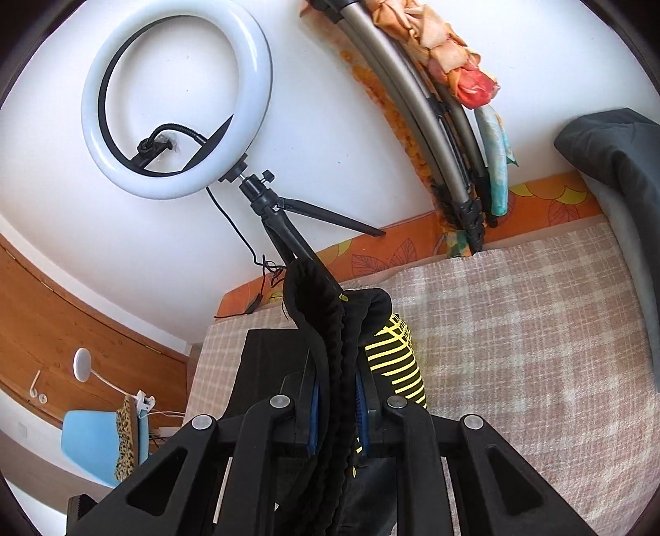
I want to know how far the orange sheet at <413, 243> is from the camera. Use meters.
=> 0.321 meters
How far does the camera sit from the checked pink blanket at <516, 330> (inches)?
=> 7.2 inches
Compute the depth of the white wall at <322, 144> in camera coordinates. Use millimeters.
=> 265 millimeters
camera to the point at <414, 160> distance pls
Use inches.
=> 9.6 inches
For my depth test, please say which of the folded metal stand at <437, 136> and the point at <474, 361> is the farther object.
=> the point at <474, 361>
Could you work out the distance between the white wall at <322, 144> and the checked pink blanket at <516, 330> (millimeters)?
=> 283 millimeters
